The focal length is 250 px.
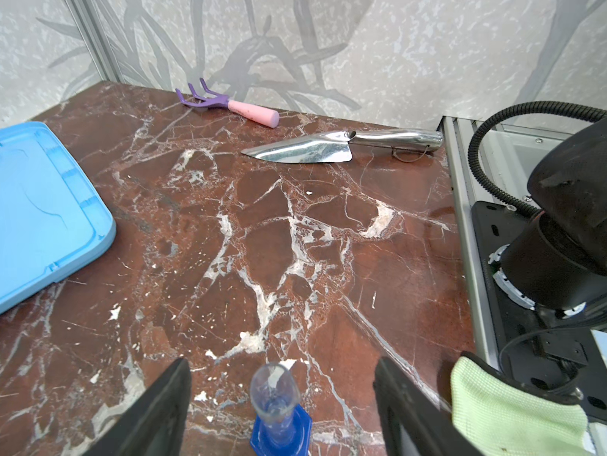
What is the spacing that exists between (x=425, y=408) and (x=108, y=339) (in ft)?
0.81

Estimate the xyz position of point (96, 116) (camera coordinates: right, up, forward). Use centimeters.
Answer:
(-37.8, 18.9, 43.3)

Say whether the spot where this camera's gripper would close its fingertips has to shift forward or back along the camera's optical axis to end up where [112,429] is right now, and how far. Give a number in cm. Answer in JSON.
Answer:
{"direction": "back", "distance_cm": 3.4}

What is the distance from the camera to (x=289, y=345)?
0.22 m

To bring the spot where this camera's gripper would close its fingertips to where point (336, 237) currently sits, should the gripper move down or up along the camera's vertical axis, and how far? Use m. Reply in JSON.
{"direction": "up", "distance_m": 0.041}

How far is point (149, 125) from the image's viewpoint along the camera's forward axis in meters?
0.42

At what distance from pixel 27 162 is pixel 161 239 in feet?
0.86

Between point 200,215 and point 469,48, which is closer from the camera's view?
point 200,215

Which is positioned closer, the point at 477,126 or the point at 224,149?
the point at 224,149

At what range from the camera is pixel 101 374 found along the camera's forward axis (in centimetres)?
19.1

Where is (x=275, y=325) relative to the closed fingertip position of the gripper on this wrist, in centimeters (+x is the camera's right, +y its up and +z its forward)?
(-1.7, -3.1, 13.3)

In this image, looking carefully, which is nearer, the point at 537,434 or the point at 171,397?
the point at 171,397

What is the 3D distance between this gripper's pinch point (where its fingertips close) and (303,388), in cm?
12.3

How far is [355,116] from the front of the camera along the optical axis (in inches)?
20.27

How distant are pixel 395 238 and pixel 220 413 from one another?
9.07 inches

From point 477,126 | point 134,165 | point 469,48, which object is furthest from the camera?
point 477,126

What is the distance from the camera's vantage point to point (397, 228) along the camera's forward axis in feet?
1.01

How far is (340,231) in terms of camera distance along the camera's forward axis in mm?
299

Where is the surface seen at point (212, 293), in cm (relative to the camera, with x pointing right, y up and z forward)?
(-8.8, -5.9, 24.0)

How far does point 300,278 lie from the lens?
0.845 feet

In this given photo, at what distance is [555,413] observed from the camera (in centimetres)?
18.6

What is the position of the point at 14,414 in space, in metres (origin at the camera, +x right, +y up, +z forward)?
(-0.213, -0.128, 0.171)

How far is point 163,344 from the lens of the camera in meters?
0.21

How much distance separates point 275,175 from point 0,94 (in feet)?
1.69

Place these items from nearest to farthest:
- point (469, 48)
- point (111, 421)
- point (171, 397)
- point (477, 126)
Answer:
point (171, 397) → point (111, 421) → point (469, 48) → point (477, 126)

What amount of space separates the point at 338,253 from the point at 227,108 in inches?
13.52

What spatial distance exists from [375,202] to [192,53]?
1.569 ft
